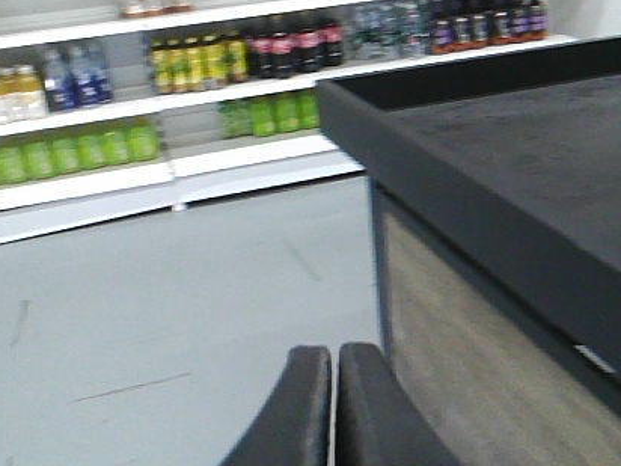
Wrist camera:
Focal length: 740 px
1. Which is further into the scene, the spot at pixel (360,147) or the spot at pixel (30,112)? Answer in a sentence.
Between the spot at pixel (360,147) and the spot at pixel (30,112), the greater distance from the camera belongs to the spot at pixel (30,112).
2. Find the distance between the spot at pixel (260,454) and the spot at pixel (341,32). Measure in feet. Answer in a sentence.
The 3D distance between the spot at pixel (260,454) and the spot at pixel (341,32) comes to 10.5 ft.
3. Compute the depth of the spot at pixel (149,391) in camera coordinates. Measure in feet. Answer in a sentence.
The spot at pixel (149,391) is at a depth of 6.0 ft.
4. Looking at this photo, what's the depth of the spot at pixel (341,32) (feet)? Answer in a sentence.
The z-distance from the camera to the spot at pixel (341,32) is 10.3 ft.
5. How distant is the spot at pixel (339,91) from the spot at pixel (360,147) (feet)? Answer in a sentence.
A string stretched from the spot at pixel (360,147) to the spot at pixel (339,91) would measure 0.4 ft.
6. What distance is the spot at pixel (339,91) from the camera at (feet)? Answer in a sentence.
The spot at pixel (339,91) sits 4.1 ft from the camera.
